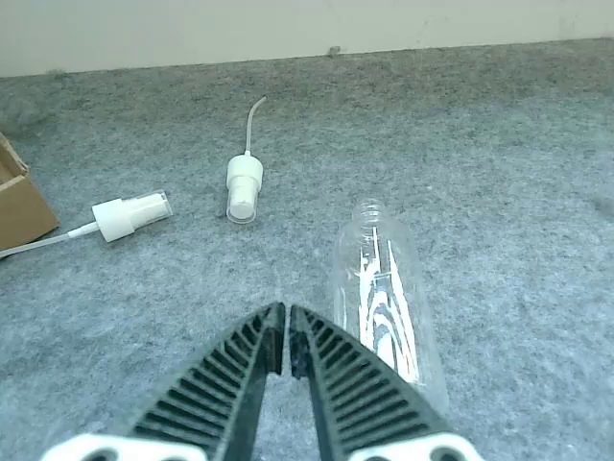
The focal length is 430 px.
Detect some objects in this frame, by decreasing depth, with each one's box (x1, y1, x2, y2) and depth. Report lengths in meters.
1. white spray nozzle: [226, 96, 267, 224]; 0.266 m
2. brown cardboard box: [0, 133, 59, 250]; 0.250 m
3. white spray nozzle: [0, 191, 173, 258]; 0.248 m

